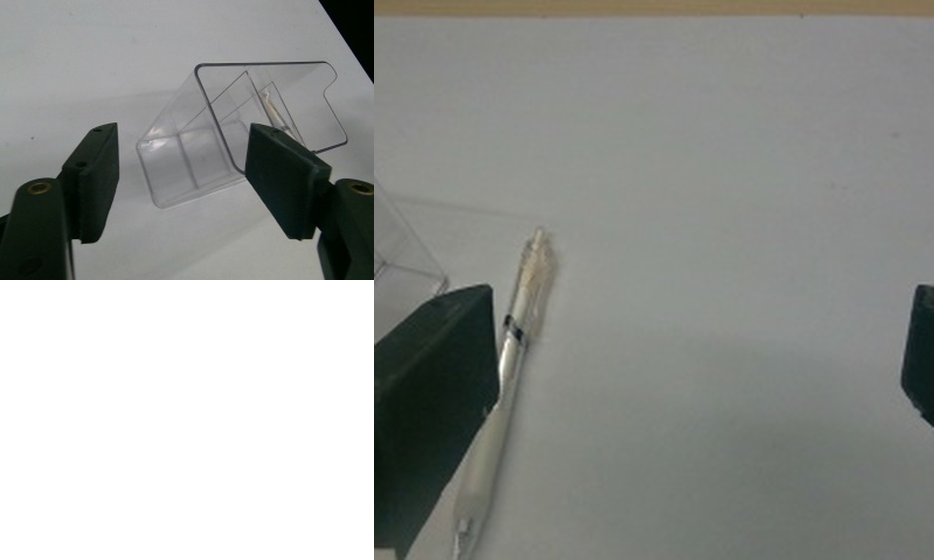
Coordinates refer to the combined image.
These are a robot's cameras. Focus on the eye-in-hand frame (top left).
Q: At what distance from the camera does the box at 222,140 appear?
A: 4.1 inches
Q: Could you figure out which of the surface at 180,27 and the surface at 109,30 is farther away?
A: the surface at 180,27
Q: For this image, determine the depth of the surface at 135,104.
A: 8.9 inches
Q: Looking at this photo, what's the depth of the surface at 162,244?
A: 7.5 inches
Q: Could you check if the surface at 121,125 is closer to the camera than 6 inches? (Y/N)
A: N
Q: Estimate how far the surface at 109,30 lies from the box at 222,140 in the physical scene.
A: 7.9 inches
